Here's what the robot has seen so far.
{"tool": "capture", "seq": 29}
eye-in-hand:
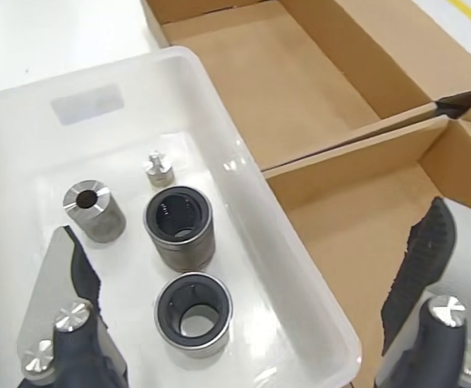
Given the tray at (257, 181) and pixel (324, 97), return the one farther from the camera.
pixel (324, 97)
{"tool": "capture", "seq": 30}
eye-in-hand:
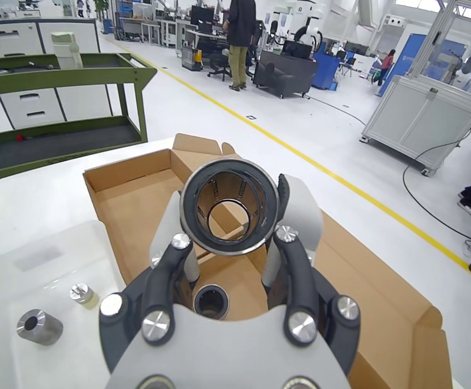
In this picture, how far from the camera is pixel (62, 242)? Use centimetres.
approx. 30.3 cm
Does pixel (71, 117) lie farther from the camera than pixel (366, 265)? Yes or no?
yes
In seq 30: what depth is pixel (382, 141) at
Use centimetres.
approx. 233.4 cm
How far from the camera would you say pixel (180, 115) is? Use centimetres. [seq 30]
approx. 223.0 cm
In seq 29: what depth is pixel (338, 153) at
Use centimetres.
approx. 29.8 cm
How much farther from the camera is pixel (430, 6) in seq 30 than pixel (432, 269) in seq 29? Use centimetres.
414.0 cm
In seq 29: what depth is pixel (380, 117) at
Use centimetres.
approx. 40.1 cm
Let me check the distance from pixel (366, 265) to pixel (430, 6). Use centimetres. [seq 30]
approx. 804.6 cm
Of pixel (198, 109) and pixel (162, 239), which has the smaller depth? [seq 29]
pixel (162, 239)
